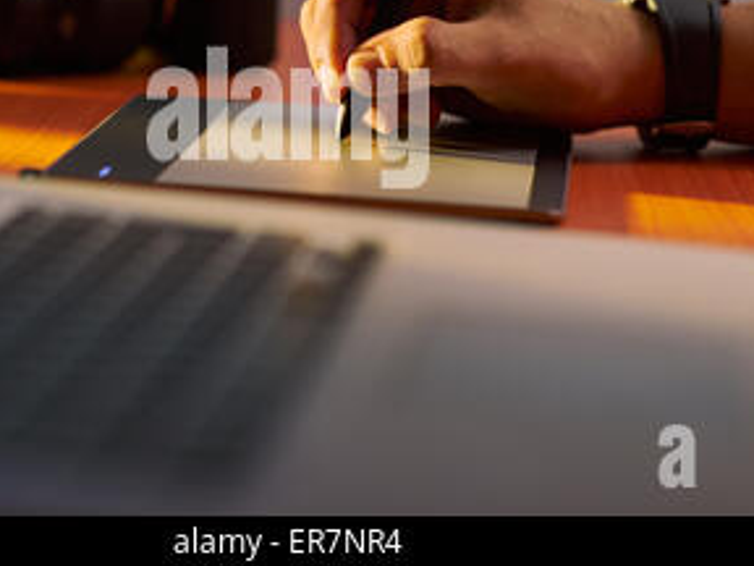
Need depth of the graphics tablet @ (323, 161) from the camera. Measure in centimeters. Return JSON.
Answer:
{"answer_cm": 70}
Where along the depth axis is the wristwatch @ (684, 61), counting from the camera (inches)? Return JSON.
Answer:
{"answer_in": 29}
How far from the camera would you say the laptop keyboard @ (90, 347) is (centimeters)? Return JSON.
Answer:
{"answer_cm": 50}
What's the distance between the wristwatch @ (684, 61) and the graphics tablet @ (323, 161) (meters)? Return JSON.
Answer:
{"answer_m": 0.15}
